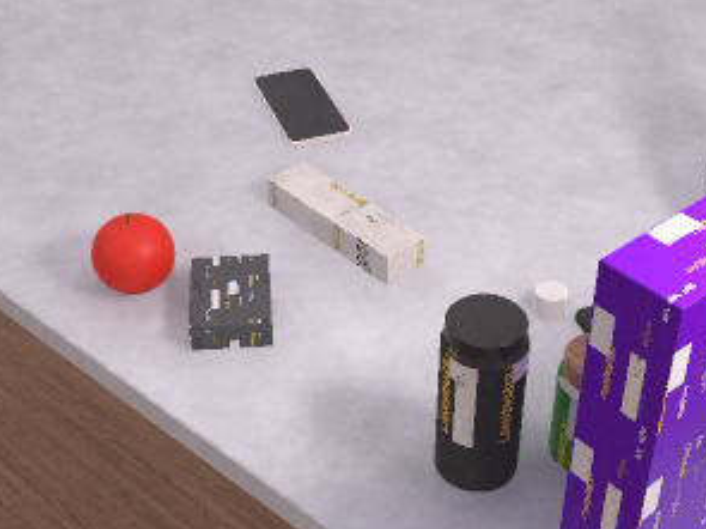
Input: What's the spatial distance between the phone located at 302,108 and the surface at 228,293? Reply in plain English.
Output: Around 34.6 cm.
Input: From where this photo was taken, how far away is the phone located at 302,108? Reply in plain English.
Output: Depth: 135.4 cm.
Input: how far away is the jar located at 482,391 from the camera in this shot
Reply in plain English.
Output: Roughly 86.1 cm.
